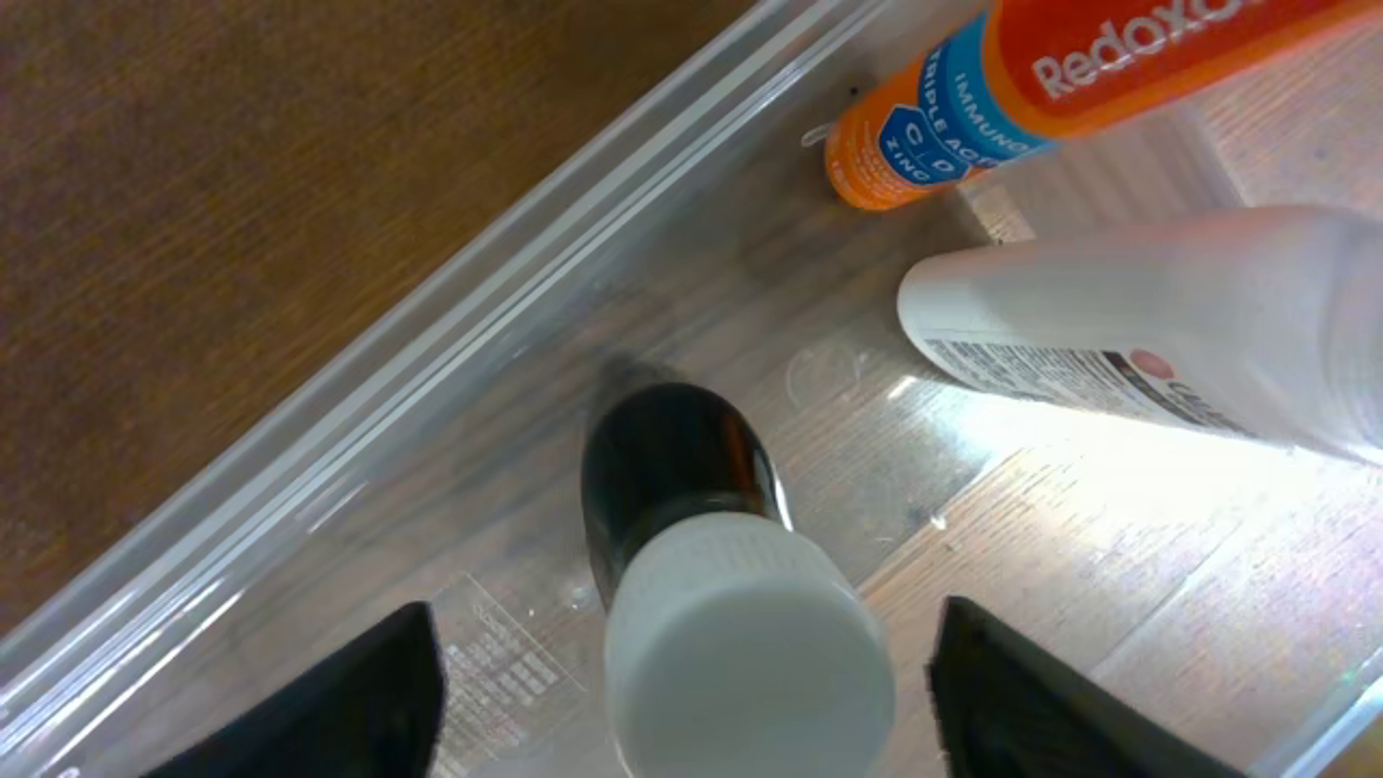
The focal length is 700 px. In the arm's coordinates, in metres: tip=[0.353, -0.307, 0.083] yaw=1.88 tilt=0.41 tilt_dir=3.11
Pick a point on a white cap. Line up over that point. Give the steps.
White cap: pixel (724, 616)
Where the gripper would land: (687, 638)
Offset right in the image ~ 0.001 m
Offset up in the image ~ 0.011 m
Image right, in the arm's axes = (cos(yaw), sin(yaw)) = (cos(1.88), sin(1.88)) = (-0.304, 0.953)
Image up, in the arm's axes = (-sin(yaw), cos(yaw)) = (-0.953, -0.304)
Move = offset right * image right + offset up * image up = 0.001 * (-0.304, 0.953) + 0.011 * (-0.953, -0.304) = (-0.011, -0.002) m
Goal = tip + move = (0.353, -0.307) + (-0.011, -0.002) = (0.342, -0.309) m
Distance to move = sqrt((-0.011)**2 + (-0.002)**2) = 0.011 m
Already lined up (within 0.02 m)? 0.011 < 0.02, so yes
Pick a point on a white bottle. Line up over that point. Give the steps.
White bottle: pixel (1167, 325)
Where the gripper would land: (687, 638)
Offset right in the image ~ 0.073 m
Offset up in the image ~ 0.043 m
Image right, in the arm's axes = (cos(yaw), sin(yaw)) = (cos(1.88), sin(1.88)) = (-0.304, 0.953)
Image up, in the arm's axes = (-sin(yaw), cos(yaw)) = (-0.953, -0.304)
Move = offset right * image right + offset up * image up = 0.073 * (-0.304, 0.953) + 0.043 * (-0.953, -0.304) = (-0.063, 0.056) m
Goal = tip + move = (0.353, -0.307) + (-0.063, 0.056) = (0.290, -0.251) m
Distance to move = sqrt((-0.063)**2 + 0.056**2) = 0.084 m
Already lined up (within 0.02 m)? 0.084 >= 0.02, so no
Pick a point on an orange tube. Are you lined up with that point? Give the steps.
Orange tube: pixel (1016, 89)
Where the gripper would land: (687, 638)
Offset right in the image ~ 0.055 m
Offset up in the image ~ 0.080 m
Image right, in the arm's axes = (cos(yaw), sin(yaw)) = (cos(1.88), sin(1.88)) = (-0.304, 0.953)
Image up, in the arm's axes = (-sin(yaw), cos(yaw)) = (-0.953, -0.304)
Move = offset right * image right + offset up * image up = 0.055 * (-0.304, 0.953) + 0.080 * (-0.953, -0.304) = (-0.093, 0.028) m
Goal = tip + move = (0.353, -0.307) + (-0.093, 0.028) = (0.260, -0.279) m
Distance to move = sqrt((-0.093)**2 + 0.028**2) = 0.097 m
Lined up (within 0.02 m)? 0.097 >= 0.02, so no
